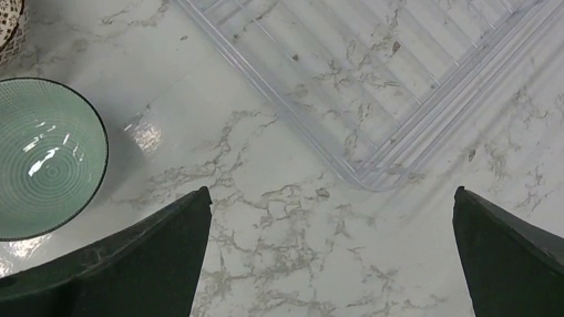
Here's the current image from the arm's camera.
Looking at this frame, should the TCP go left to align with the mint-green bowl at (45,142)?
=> Yep
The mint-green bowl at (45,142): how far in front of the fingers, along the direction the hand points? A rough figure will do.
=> Roughly 5 inches.
